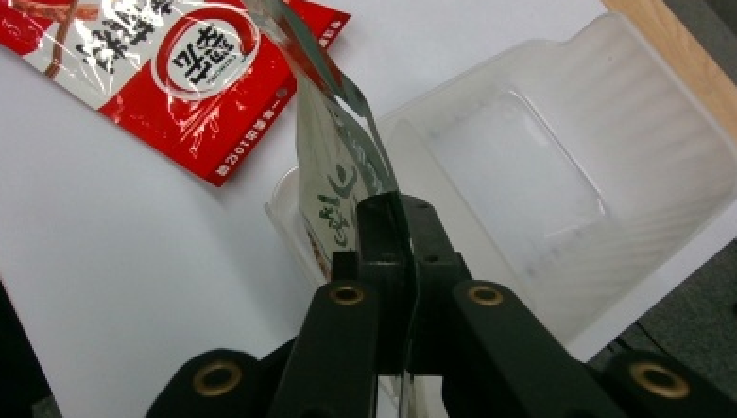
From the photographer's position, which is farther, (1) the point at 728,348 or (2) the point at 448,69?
(1) the point at 728,348

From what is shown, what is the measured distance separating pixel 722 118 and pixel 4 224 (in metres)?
0.56

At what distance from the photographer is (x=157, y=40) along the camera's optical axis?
279 mm

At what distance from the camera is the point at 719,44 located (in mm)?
1220

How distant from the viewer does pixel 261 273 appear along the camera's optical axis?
0.840 ft

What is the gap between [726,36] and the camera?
4.039 ft

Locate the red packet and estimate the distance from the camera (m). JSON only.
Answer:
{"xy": [155, 61], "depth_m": 0.276}

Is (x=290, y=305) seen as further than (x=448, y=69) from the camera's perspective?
No

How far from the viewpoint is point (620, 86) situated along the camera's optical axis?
0.855 ft

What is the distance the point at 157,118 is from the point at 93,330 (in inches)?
5.34

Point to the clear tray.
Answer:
[562,165]

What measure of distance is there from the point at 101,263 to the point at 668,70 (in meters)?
0.35

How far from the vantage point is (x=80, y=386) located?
8.82 inches

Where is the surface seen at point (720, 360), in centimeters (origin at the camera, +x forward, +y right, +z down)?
(100.3, 83.7, 35.9)

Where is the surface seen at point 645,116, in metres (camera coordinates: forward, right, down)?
(0.259, 0.173, -0.058)

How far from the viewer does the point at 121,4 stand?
275 mm

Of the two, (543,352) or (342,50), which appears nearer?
(543,352)

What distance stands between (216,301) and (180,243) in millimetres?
43

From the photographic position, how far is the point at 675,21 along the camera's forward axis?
401mm
